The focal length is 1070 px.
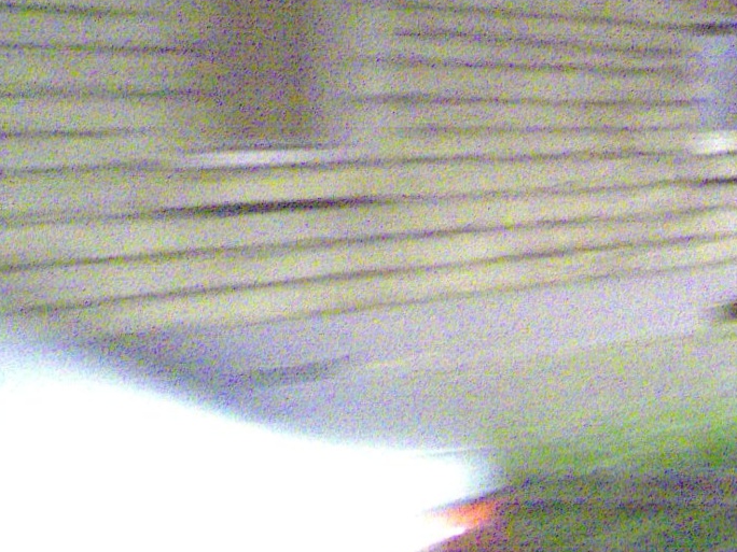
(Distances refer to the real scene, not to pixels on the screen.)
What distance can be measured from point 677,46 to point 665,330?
2.03 metres

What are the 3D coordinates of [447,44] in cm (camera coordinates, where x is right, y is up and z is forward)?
(49, 138, 654)

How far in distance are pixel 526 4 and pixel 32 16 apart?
3060 mm

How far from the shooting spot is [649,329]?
7.62m

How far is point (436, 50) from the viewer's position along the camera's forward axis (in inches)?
256

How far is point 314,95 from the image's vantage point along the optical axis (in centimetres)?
640

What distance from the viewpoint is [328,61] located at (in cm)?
638

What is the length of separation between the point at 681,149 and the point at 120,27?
4239 mm

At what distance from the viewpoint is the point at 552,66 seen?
23.0 ft

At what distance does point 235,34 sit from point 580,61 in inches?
94.6

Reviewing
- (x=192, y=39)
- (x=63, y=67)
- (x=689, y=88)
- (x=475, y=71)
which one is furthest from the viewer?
(x=689, y=88)

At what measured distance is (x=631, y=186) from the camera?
24.6 ft

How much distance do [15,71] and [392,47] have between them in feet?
6.83

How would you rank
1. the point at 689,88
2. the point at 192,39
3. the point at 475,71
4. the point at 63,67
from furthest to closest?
the point at 689,88 > the point at 475,71 > the point at 192,39 > the point at 63,67

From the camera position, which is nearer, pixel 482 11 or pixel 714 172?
pixel 482 11

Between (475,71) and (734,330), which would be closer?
(475,71)

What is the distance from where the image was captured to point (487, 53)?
668 centimetres

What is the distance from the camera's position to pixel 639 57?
7.42 m

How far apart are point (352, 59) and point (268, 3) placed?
0.59 m

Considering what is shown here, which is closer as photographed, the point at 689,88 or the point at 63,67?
the point at 63,67

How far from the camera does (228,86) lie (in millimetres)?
6099

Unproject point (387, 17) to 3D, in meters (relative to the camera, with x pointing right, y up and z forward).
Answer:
(0.12, 1.47, 6.27)

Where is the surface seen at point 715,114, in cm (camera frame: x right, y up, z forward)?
(281, 125, 830)
